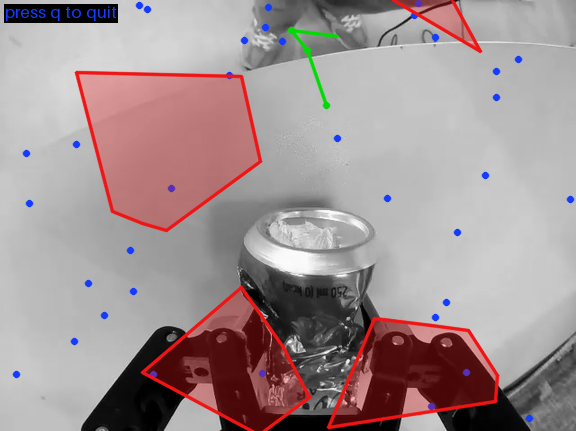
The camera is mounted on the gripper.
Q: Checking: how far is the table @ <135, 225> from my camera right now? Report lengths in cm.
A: 13.9
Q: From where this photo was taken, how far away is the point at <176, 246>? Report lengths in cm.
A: 14.6
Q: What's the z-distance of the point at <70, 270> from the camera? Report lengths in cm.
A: 14.0
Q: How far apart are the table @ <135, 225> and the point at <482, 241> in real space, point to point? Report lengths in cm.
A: 19.3
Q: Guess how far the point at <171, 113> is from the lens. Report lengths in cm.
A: 12.7
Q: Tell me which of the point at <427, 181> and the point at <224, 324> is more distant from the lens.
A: point at <427, 181>
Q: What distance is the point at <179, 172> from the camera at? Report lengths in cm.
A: 13.5
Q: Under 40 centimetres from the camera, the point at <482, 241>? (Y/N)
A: Y
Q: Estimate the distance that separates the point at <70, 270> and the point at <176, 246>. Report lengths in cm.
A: 6.1
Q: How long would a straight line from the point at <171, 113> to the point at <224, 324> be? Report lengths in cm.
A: 8.9
